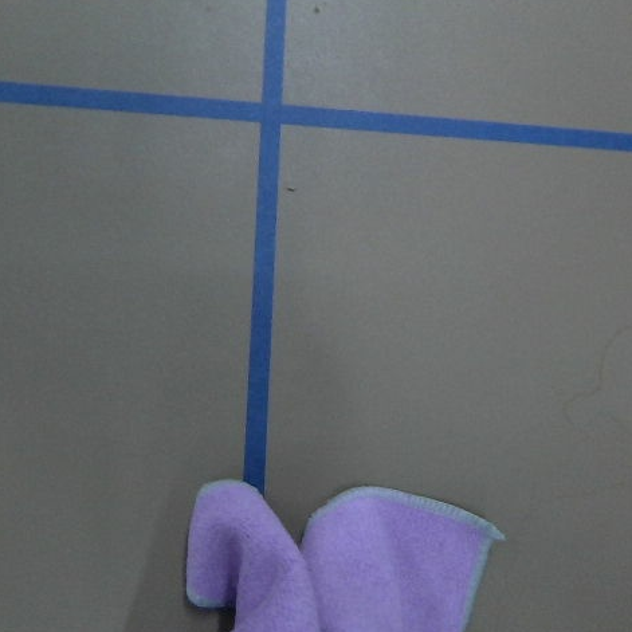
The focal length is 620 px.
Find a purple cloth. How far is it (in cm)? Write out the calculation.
Position in the image: (389, 562)
Endpoints: (188, 557), (482, 569)
Apparent size = √((482 − 188)² + (569 − 557)²) = 294 px
Actual size ≈ 13.7 cm
Distance = focal length × actual size / apparent size = 620 × 13.7 / 294 = 28.9 cm
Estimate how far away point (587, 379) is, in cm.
31.1
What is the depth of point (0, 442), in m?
0.276
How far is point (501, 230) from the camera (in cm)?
31.4
